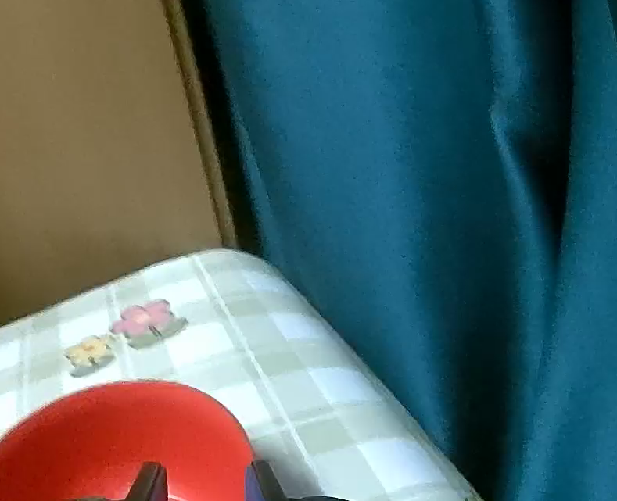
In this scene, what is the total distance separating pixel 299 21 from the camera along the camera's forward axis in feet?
0.997

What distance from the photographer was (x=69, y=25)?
35.6 cm

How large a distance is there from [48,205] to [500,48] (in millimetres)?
339

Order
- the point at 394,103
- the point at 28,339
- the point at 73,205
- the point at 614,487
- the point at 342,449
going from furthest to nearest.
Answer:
the point at 73,205, the point at 28,339, the point at 394,103, the point at 342,449, the point at 614,487

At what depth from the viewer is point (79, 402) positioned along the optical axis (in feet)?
0.732

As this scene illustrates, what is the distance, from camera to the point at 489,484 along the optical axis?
0.331 meters

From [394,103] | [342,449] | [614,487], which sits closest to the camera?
[614,487]

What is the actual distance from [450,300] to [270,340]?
0.104 metres

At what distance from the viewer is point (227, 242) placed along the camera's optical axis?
0.450 m

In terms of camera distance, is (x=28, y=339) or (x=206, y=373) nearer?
(x=206, y=373)

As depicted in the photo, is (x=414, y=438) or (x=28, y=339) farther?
(x=28, y=339)

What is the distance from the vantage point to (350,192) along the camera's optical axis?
1.120ft

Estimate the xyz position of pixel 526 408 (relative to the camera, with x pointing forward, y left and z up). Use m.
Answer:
(0.272, -0.111, -0.074)

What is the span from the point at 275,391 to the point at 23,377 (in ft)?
0.528

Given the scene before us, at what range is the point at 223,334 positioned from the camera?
0.337 meters

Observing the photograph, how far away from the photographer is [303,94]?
330mm

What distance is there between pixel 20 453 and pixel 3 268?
10.81 inches

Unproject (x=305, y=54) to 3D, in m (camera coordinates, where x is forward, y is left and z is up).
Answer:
(0.314, -0.001, 0.109)

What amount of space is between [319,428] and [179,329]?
0.122m

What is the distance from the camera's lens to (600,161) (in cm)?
18.3

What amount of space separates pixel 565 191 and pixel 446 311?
0.396 ft

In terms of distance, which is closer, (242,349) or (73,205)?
(242,349)

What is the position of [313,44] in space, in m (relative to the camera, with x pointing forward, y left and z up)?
(0.307, -0.006, 0.112)
